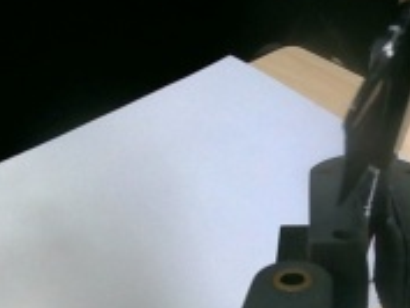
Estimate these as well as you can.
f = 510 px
Looking at the point at (304,301) and the point at (172,263), the camera sits closer to the point at (304,301).
Along the camera's viewing axis, the point at (357,80) is 63 centimetres out.
Out of the point at (278,197) and the point at (84,105), the one further from the camera is the point at (84,105).
Going straight from the point at (304,301) to the point at (172,263) covers 39 centimetres.
As far as I can tell, the point at (197,21) is 106 centimetres from the camera.
The camera sees the point at (295,19) at a depth of 118 centimetres.
